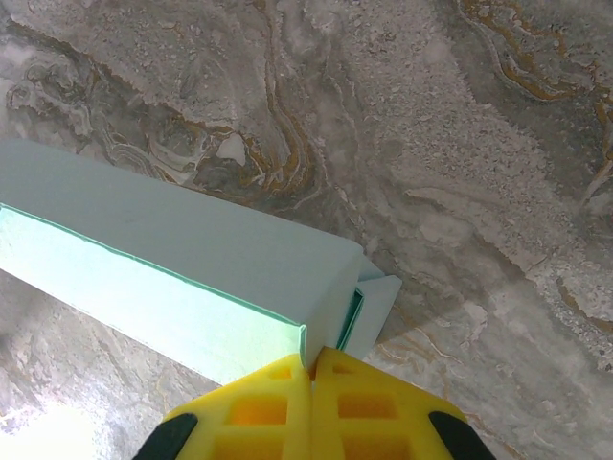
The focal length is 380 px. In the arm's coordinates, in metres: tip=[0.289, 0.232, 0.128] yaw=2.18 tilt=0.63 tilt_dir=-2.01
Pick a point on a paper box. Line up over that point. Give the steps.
Paper box: pixel (226, 287)
Where the gripper would land: (381, 317)
Offset right in the image: about -0.016 m
Offset up in the image: about 0.022 m
Image right, in the arm's axes = (cos(yaw), sin(yaw)) = (cos(2.18), sin(2.18)) = (-0.572, 0.820)
Image up, in the arm's axes = (-sin(yaw), cos(yaw)) = (-0.820, -0.572)
Move = offset right * image right + offset up * image up = -0.016 * (-0.572, 0.820) + 0.022 * (-0.820, -0.572) = (-0.009, -0.026) m
Target = tip + move = (0.289, 0.232) + (-0.009, -0.026) = (0.280, 0.206) m
Length of the move = sqrt((-0.009)^2 + (-0.026)^2) = 0.028 m
Already lined up (within 0.02 m)? 0.028 >= 0.02, so no
